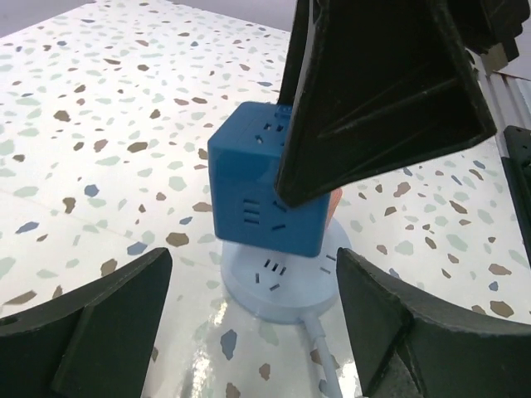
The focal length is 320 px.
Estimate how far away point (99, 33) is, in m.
0.505
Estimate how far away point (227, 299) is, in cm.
24.2
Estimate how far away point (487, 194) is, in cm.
35.9
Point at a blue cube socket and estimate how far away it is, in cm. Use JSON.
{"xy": [251, 215], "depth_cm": 15.9}
